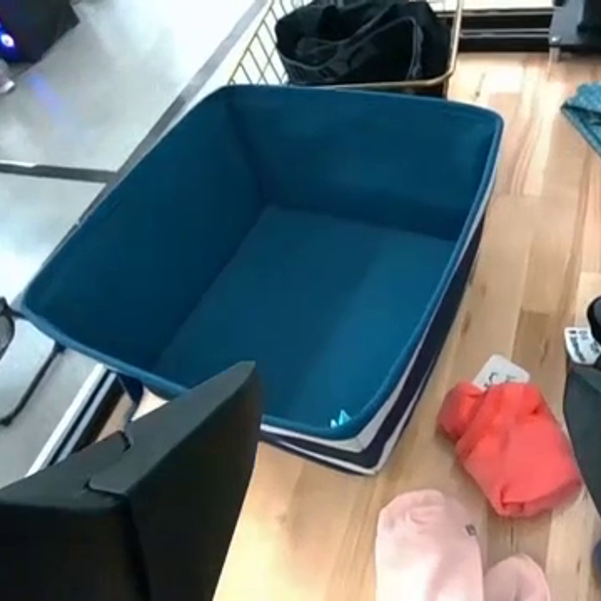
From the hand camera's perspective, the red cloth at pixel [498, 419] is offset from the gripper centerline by 14.2cm down.
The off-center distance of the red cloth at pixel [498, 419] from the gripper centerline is 7.9cm right.
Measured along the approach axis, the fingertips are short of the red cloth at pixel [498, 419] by 22.2cm.
